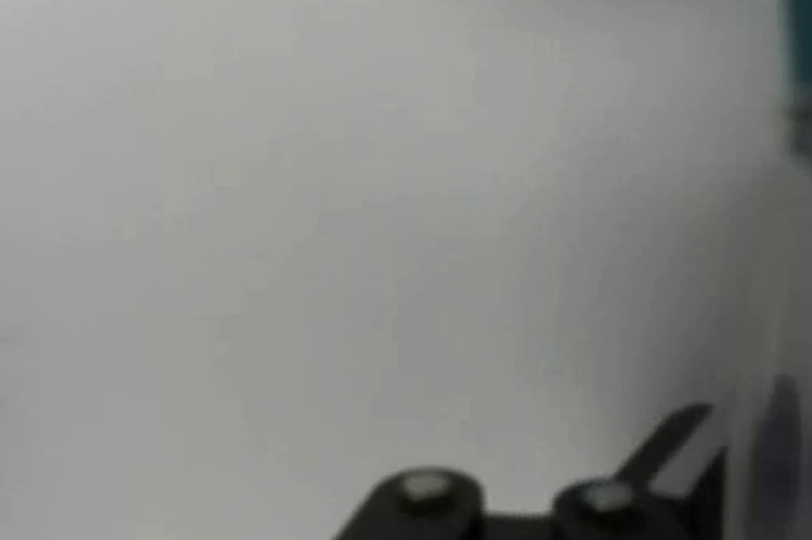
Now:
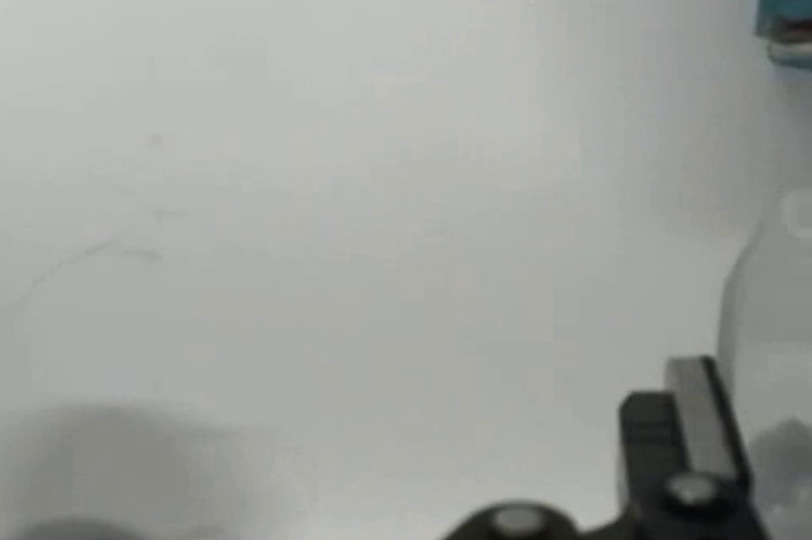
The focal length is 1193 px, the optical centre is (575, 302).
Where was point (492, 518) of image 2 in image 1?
on the gripper
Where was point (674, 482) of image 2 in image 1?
on the gripper
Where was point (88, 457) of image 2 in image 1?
out of view
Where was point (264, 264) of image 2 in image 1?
[139, 401]
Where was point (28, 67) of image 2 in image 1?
out of view
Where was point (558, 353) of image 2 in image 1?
hidden
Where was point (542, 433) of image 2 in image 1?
out of view
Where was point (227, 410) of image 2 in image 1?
out of view
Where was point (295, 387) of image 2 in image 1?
out of view
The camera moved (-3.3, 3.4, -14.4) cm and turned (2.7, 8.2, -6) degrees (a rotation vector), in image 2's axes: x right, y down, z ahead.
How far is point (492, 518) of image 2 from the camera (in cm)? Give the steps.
Match in image 1: it moves with the camera, so can't triangulate
Depth ≈ 12.3 cm
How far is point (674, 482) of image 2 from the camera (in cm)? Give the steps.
Match in image 1: it moves with the camera, so can't triangulate
Depth ≈ 13.1 cm
